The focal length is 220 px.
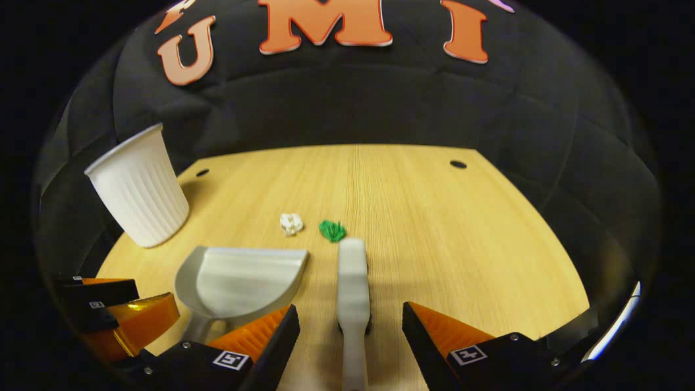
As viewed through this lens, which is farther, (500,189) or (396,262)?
(500,189)

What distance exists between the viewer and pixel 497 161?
1.717 ft

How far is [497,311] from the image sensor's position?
15.5 cm

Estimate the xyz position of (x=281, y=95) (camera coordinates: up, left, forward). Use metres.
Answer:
(0.274, 0.153, 0.431)

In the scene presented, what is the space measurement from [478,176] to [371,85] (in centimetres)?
32.6

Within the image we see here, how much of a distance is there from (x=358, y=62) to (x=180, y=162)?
59.8 centimetres

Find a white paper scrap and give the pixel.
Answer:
[290, 223]

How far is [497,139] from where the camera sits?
47.9 centimetres

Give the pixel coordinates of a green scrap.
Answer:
[333,230]

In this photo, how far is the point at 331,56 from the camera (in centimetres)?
36.9

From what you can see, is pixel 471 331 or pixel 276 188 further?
pixel 276 188

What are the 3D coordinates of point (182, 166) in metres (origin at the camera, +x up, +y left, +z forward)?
(0.121, 0.522, 0.512)

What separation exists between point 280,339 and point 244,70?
0.554m

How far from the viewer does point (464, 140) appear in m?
0.496

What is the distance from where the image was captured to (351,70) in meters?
0.394

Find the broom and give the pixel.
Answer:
(353, 287)

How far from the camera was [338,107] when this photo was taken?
461 mm

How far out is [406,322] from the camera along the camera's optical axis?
4.36 inches

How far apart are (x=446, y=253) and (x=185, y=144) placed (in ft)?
2.323

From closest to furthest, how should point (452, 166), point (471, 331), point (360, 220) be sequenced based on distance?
point (471, 331) < point (360, 220) < point (452, 166)
